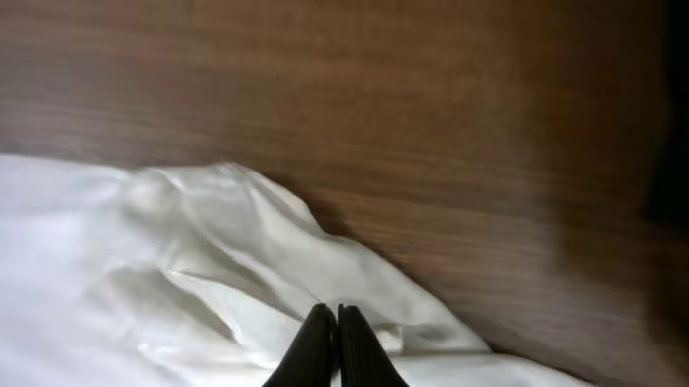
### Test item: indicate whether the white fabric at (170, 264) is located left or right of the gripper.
left

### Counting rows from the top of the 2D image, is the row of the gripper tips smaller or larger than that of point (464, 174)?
larger

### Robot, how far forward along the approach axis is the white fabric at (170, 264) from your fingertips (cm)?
5.9 centimetres

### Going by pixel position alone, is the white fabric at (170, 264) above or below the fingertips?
above

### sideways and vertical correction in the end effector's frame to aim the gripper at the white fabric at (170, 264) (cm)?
left by 7.8 centimetres, down by 2.5 centimetres

